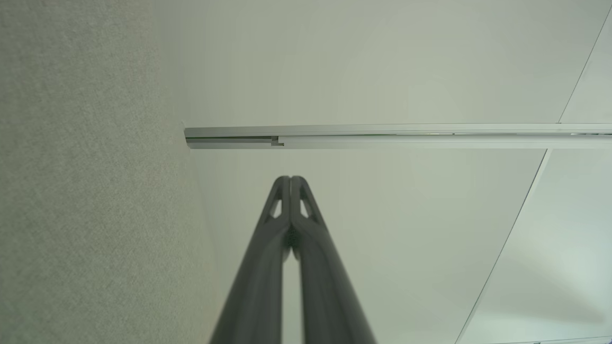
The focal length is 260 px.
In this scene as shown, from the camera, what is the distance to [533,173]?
0.74 metres

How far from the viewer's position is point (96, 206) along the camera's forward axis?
0.632 ft

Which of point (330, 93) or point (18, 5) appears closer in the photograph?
point (18, 5)

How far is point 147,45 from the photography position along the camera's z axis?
0.28 m

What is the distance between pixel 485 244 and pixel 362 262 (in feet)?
1.31

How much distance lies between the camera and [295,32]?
566 millimetres

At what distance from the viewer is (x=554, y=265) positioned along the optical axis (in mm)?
888

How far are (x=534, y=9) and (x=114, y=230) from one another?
85.4cm

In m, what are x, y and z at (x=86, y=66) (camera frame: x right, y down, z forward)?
(-0.169, -0.081, 0.185)

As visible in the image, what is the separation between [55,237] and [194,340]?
0.30 m

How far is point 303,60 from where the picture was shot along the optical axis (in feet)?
1.95

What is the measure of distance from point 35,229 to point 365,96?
618 mm

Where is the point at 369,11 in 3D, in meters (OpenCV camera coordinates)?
(0.137, -0.347, 0.554)

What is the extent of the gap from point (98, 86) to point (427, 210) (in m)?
0.81

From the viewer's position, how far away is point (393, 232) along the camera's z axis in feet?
2.69

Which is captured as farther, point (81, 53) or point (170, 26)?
point (170, 26)

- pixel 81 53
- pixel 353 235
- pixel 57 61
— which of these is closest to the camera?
pixel 57 61

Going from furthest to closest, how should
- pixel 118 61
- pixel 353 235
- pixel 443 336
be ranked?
pixel 443 336, pixel 353 235, pixel 118 61

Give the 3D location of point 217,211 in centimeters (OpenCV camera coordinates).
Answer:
(-26.9, 11.9, 77.2)

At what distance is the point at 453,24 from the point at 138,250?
27.95 inches

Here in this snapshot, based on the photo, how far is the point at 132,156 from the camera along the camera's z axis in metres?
0.24

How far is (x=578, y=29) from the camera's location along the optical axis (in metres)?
0.57
